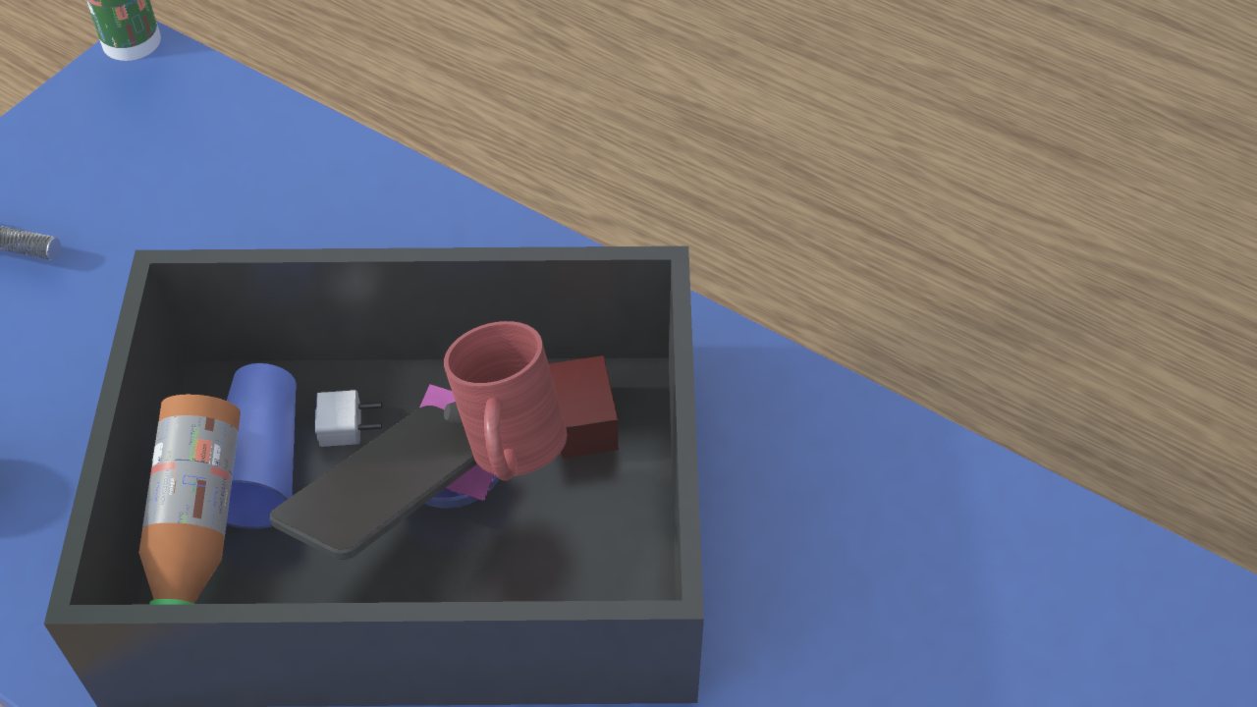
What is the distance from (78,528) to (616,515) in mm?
367

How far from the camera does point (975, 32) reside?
245.3 centimetres

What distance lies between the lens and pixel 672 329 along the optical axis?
3.641 ft

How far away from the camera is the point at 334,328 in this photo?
117.7 centimetres

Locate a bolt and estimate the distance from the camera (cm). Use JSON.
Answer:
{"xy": [29, 243], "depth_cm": 125.1}

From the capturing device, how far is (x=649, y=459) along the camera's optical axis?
1.152 metres

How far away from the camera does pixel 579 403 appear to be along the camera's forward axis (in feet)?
3.718

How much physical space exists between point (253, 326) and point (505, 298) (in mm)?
195

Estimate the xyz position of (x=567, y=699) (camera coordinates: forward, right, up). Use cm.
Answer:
(103.2, -4.1, -23.0)

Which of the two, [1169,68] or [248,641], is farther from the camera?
[1169,68]

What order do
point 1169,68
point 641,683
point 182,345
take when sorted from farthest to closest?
point 1169,68, point 182,345, point 641,683

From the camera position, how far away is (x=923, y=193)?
2.244 meters

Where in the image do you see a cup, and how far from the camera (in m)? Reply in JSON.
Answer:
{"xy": [261, 444], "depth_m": 1.088}

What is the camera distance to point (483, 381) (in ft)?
3.472

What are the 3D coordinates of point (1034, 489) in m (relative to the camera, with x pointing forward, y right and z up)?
(1.139, 0.298, -0.100)

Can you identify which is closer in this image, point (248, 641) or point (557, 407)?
point (248, 641)

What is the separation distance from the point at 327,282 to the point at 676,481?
30.0cm

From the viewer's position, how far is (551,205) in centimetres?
223.2

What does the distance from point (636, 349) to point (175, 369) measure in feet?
1.151
